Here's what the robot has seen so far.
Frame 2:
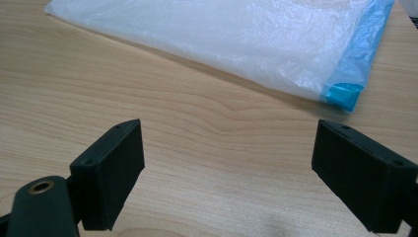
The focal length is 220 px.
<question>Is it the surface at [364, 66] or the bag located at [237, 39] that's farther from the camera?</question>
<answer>the bag located at [237, 39]</answer>
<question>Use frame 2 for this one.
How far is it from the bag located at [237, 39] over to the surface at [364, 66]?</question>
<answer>14.3 cm</answer>
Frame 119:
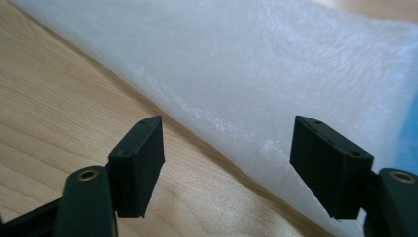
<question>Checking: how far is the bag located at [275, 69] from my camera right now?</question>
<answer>18.1 cm</answer>
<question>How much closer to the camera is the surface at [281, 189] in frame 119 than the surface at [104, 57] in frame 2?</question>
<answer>15.0 cm</answer>
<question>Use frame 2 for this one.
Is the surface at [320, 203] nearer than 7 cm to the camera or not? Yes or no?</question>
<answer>no</answer>
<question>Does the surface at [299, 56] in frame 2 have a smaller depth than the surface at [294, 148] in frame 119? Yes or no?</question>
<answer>no</answer>
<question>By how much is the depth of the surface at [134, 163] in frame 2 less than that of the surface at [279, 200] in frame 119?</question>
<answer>3.3 cm</answer>
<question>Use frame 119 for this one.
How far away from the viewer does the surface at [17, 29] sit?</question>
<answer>20.8 cm</answer>
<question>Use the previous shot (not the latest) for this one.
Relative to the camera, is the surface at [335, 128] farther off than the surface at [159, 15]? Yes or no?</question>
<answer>no</answer>
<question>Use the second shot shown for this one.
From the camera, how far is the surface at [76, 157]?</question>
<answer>13.4 cm</answer>
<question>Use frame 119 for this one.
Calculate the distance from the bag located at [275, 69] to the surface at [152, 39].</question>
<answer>11.7 cm</answer>
